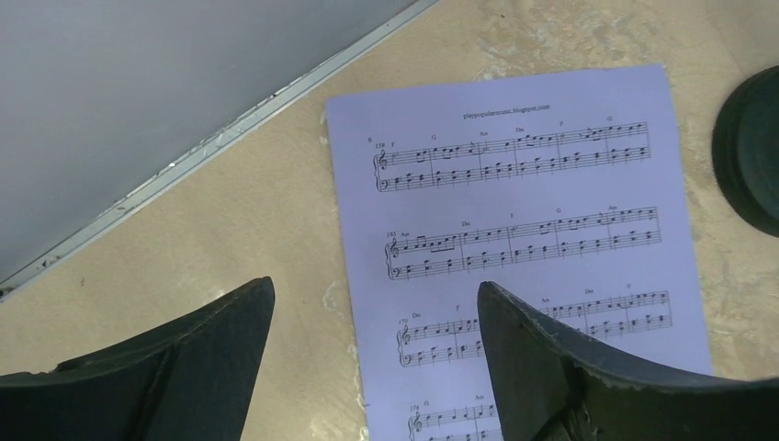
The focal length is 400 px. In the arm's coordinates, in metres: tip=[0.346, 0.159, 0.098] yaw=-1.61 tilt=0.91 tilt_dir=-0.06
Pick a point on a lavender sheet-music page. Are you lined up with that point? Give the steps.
Lavender sheet-music page: pixel (510, 178)
Going straight down, the gripper lands at: (377, 273)
Error right in the image ≈ 0.080 m
Error up in the image ≈ 0.058 m
Image right, in the arm's axes = (cos(yaw), sin(yaw)) = (cos(-1.61), sin(-1.61)) = (-0.039, -0.999)
Image up, in the arm's axes = (-sin(yaw), cos(yaw)) = (0.999, -0.039)
Move = error right * image right + error up * image up = 0.080 * (-0.039, -0.999) + 0.058 * (0.999, -0.039) = (0.055, -0.082) m
Goal = tip + move = (0.346, 0.159) + (0.055, -0.082) = (0.401, 0.077) m
Length of the move = sqrt(0.055^2 + (-0.082)^2) = 0.099 m
Lined up (within 0.02 m)? 0.099 >= 0.02, so no
